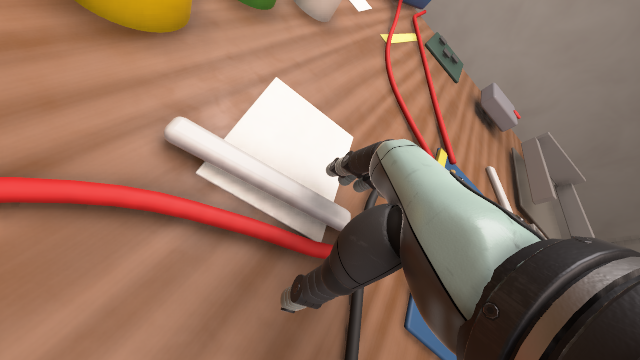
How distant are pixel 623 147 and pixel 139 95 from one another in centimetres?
359.2

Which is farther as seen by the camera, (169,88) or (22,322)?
(169,88)

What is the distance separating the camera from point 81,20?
0.669 ft

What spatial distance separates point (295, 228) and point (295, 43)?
0.306 meters

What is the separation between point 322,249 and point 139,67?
0.245 metres

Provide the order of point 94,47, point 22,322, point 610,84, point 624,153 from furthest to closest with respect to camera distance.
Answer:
point 624,153
point 610,84
point 94,47
point 22,322

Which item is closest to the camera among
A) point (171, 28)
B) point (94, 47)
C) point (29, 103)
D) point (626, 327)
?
point (626, 327)

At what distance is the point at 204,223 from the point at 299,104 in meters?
0.200

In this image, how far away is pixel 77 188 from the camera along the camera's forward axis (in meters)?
0.146

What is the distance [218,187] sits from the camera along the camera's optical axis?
210mm

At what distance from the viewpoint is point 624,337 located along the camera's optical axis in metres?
0.038

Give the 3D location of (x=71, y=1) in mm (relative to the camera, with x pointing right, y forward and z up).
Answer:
(-224, 206, 161)

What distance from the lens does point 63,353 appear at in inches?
4.99

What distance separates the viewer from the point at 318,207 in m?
0.237

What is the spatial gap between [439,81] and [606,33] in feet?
7.734

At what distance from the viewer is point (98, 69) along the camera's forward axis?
0.195 metres

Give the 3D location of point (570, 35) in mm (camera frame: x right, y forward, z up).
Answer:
(2098, 1917, 1210)

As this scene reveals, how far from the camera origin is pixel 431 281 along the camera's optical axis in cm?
7.0

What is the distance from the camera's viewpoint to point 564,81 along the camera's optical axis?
208.9 cm

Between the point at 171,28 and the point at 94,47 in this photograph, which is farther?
the point at 171,28

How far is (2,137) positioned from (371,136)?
0.377 metres

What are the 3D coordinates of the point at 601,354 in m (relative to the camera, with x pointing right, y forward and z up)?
(0.048, 0.039, -0.030)
